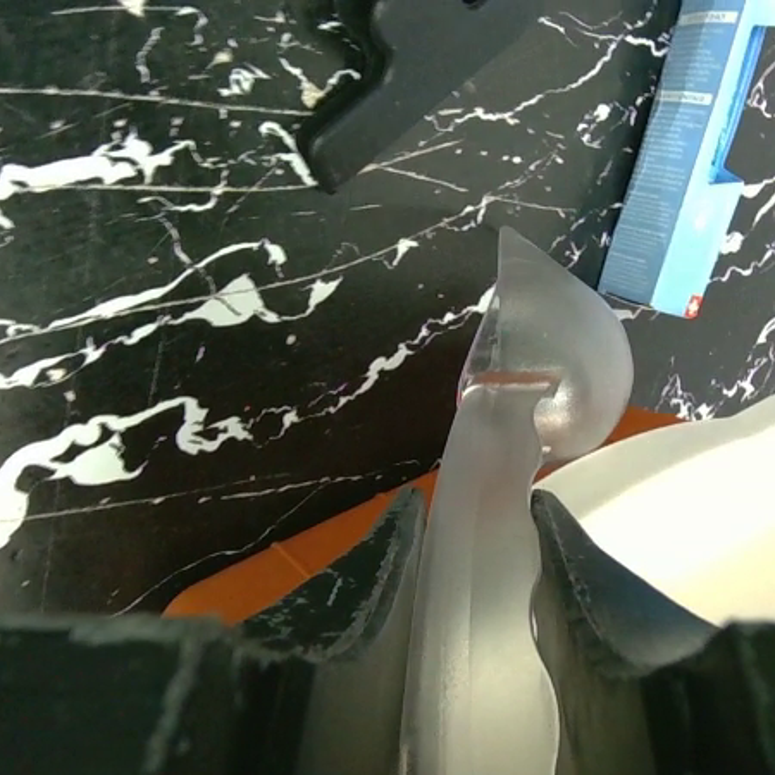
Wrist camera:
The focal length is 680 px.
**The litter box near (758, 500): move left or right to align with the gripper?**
left

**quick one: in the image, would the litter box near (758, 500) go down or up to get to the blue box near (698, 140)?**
up

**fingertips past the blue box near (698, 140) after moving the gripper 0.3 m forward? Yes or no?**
yes

